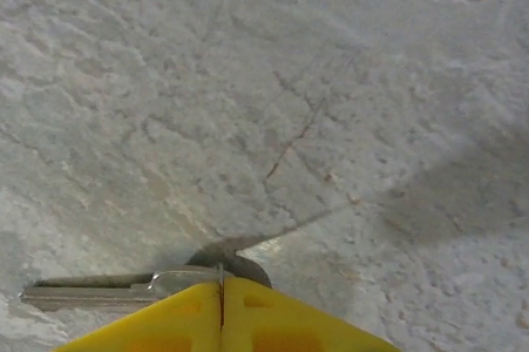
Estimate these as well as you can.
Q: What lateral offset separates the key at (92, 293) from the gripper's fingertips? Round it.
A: left by 3cm
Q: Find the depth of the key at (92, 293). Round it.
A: around 11cm
